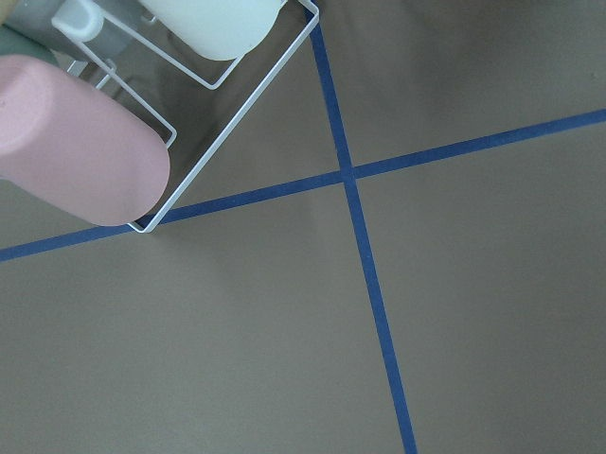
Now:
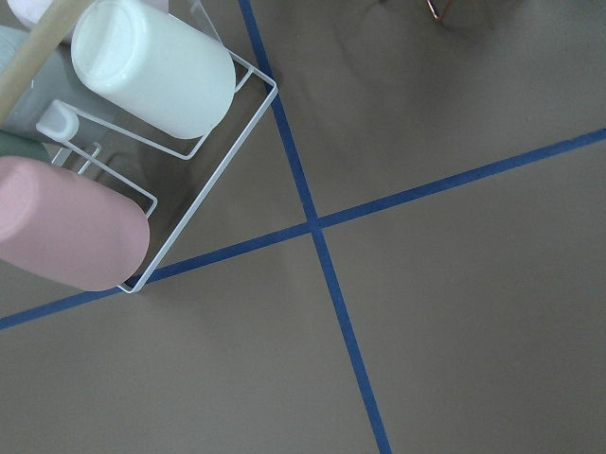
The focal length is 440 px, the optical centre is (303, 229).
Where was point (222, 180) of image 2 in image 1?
[250, 116]
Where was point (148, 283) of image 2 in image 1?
[161, 223]
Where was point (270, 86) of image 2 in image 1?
[310, 13]
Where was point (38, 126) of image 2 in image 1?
[54, 20]
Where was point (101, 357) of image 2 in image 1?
[107, 299]
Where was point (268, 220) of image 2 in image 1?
[297, 165]
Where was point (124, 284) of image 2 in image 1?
[135, 223]
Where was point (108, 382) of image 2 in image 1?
[113, 326]
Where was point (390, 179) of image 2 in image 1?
[436, 130]
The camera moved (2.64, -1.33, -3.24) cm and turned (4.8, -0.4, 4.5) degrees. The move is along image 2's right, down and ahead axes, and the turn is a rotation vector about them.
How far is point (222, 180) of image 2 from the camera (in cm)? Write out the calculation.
Same point in image 1: (250, 116)
Lens distortion: small
With the camera's turn undone = (250, 116) rotated by (-4.8, 0.4, -4.5) degrees = (247, 159)
Disparity in x = 247 - 222 = 25 px
Pixels from centre = 247 - 303 = -56 px
Depth = (focal length · move right - pixels from centre · move ahead) / disparity = (440 · 2.64 - (-56) · (-3.24)) / 25 = (1161.6 - 181.44) / 25 = 980.16 / 25 = 39.2 cm
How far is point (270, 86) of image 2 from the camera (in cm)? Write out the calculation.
Same point in image 1: (310, 13)
Lens distortion: small
With the camera's turn undone = (310, 13) rotated by (-4.8, 0.4, -4.5) degrees = (298, 57)
Disparity in y = 57 - 86 = -29 px
Pixels from centre = 57 - 229 = -172 px
Depth = (focal length · move down - pixels from centre · move ahead) / disparity = (440 · (-1.33) - (-172) · (-3.24)) / (-29) = (-585.2 - 557.28) / (-29) = -1142.48 / (-29) = 39.4 cm
